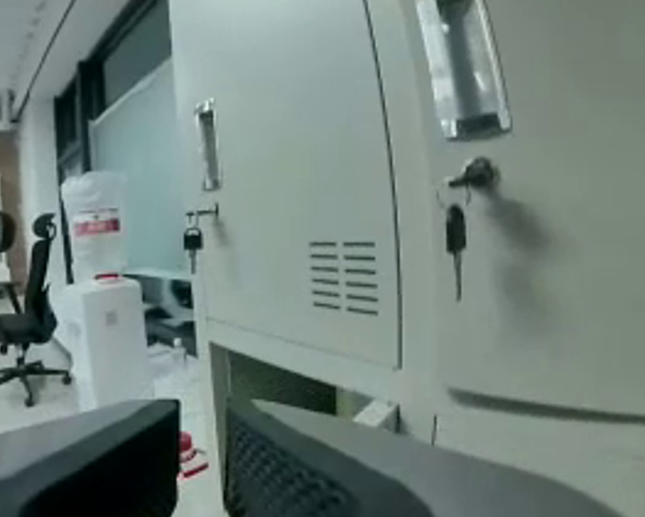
Can you tell how far the surface at (190, 351) is from the camera?
[A] 4.57 m [B] 7.11 m [C] 2.93 m [D] 1.88 m
Answer: D
How far would I have to move to get from the surface at (190, 351) to the surface at (55, 351) in a straight line?
[A] 0.98 m [B] 1.66 m
Answer: B
what depth is the surface at (55, 351) at
[A] 2.54 m [B] 1.32 m
Answer: A
